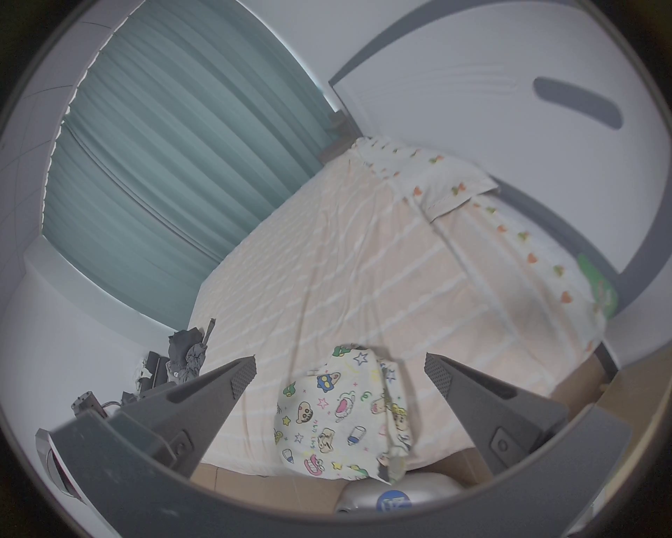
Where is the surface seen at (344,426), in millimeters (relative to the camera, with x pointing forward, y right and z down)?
(260, 16, 279)

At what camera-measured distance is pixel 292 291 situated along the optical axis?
2.026 ft

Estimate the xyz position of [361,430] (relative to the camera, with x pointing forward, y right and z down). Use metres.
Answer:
(0.240, 0.043, 0.270)

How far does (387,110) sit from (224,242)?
175.4cm

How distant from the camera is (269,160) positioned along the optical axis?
1313 millimetres

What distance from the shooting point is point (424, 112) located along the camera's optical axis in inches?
16.28

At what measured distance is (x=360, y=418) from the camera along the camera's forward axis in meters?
0.260

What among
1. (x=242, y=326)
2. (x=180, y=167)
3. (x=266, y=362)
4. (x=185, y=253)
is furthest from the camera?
(x=185, y=253)

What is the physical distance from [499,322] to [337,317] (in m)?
0.348

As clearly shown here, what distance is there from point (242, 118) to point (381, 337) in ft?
5.449

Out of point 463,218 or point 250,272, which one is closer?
point 463,218

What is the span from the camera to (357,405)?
278 mm

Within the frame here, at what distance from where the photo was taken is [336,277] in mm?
520

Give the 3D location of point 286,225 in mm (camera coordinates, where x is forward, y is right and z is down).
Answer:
(991, -277, -248)

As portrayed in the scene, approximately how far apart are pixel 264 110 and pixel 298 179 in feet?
2.138

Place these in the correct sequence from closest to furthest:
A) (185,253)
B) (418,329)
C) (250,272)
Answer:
(418,329), (250,272), (185,253)

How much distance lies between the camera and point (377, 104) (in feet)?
1.989

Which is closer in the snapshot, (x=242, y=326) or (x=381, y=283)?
(x=381, y=283)

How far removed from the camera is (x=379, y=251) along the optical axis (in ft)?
1.415

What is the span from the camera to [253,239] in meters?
1.244

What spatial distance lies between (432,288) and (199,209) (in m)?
1.859

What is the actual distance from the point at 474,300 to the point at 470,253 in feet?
0.394

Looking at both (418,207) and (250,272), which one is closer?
(418,207)
